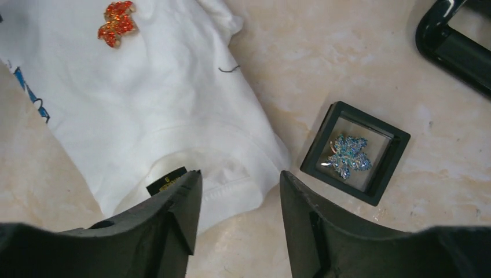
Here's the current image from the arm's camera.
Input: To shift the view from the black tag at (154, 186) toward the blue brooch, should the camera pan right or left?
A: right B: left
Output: A
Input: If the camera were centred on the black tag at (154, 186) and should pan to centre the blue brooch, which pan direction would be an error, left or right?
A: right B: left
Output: B
